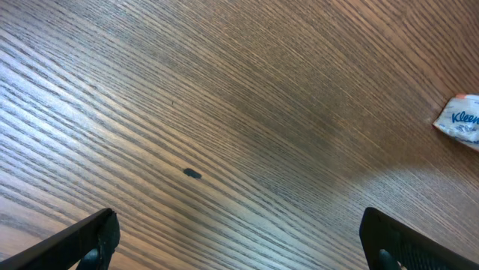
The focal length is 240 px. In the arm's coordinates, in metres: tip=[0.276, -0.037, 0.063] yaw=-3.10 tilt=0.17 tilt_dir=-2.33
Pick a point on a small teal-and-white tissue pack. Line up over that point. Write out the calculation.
Small teal-and-white tissue pack: at (456, 122)
Going straight down, the gripper lands at: (225, 148)
Offset right in the image ≈ 0.158 m
Offset up in the image ≈ 0.018 m
Image right, in the arm's axes = (cos(yaw), sin(yaw)) = (cos(-3.10), sin(-3.10)) = (-0.999, -0.042)
Image up, in the arm's axes = (-sin(yaw), cos(yaw)) = (0.042, -0.999)
Move = offset right · image right + offset up · image up = 0.158 · (-0.999, -0.042) + 0.018 · (0.042, -0.999) = (-0.157, -0.025) m
Target = tip + move = (0.276, -0.037) + (-0.157, -0.025) = (0.119, -0.062) m
Distance to move = √((-0.157)² + (-0.025)²) = 0.159 m
Lined up already (within 0.02 m)? 0.159 ≥ 0.02, so no
